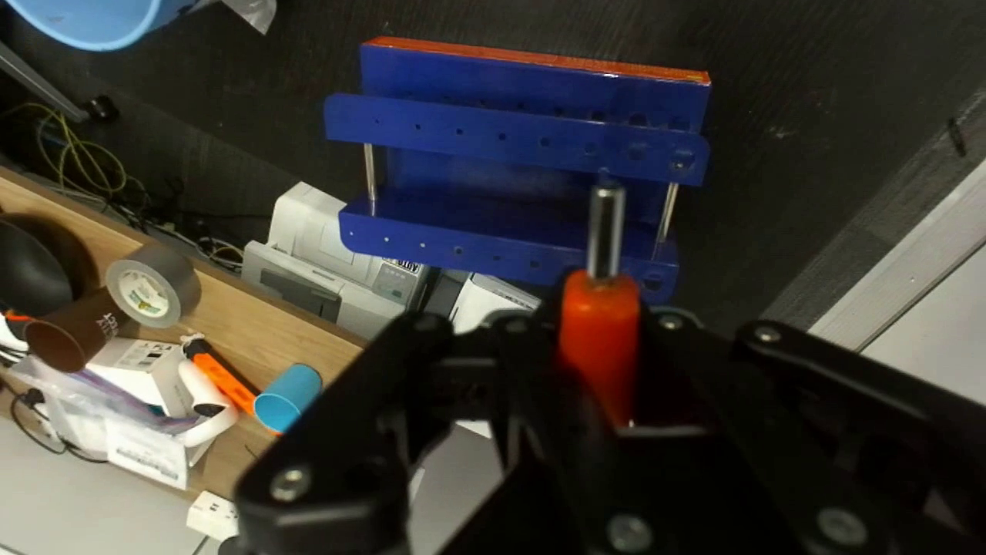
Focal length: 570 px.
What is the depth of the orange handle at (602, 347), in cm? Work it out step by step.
Physical size ≈ 1.8 cm
Edge pixels: (558, 344), (637, 351)
Size in the image = sqrt((637 - 558)^2 + (351 - 344)^2) = 79 px
Distance = focal length * physical size / size in the image = 570 * 1.8 / 79 = 13.0 cm
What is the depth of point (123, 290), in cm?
83.6
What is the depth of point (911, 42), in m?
0.275
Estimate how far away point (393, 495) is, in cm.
8.6
